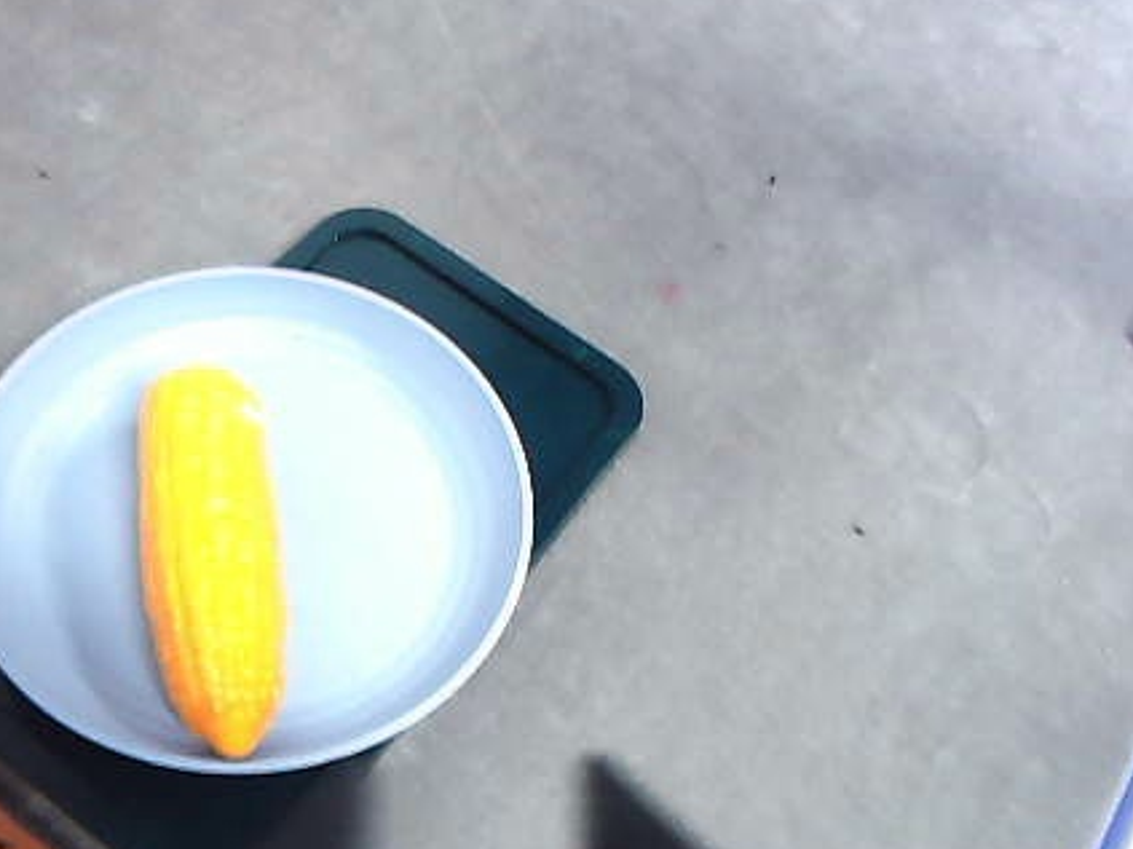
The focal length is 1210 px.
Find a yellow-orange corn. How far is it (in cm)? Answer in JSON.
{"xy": [204, 518], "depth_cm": 41.5}
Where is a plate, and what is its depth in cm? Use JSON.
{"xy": [395, 451], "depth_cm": 47.8}
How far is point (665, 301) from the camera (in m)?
0.540
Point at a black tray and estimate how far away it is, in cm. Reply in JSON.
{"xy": [175, 826], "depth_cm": 40.2}
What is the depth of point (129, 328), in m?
0.471
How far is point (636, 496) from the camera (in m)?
0.490
